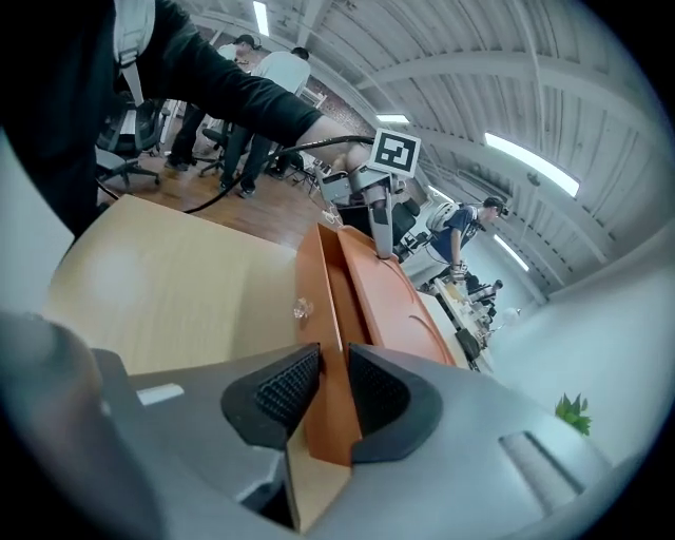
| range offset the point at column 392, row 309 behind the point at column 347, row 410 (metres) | 0.08 |
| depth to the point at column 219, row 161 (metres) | 1.48 |
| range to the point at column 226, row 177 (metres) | 1.34 |
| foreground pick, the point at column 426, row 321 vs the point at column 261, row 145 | point at column 426, row 321 |
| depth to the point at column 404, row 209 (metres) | 2.26 |
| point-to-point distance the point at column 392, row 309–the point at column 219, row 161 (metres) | 2.42 |
